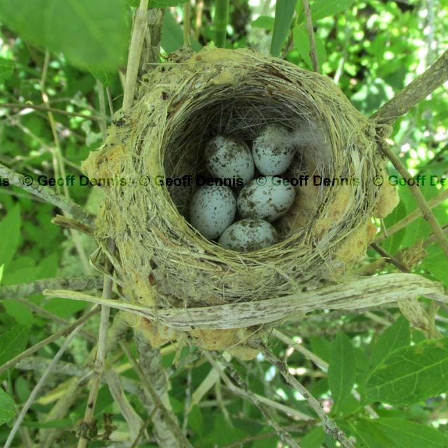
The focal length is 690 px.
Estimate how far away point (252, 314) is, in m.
0.15
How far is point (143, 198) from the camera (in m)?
0.16
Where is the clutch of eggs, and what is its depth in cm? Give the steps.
Position in the image: (252, 191)
Edge pixels: (222, 245), (272, 124)
Apparent size = sqrt((272 - 222)^2 + (245 - 124)^2) = 131 px
True size ≈ 4.0 cm
Distance = focal length * true size / apparent size = 690 * 4.0 / 131 = 21.1 cm
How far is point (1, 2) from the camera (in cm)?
7.0
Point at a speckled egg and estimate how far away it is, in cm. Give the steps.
Position in the image: (248, 236)
Edge pixels: (218, 240), (276, 232)
Apparent size = sqrt((276 - 218)^2 + (240 - 232)^2) = 59 px
True size ≈ 1.7 cm
Distance = focal length * true size / apparent size = 690 * 1.7 / 59 = 19.9 cm
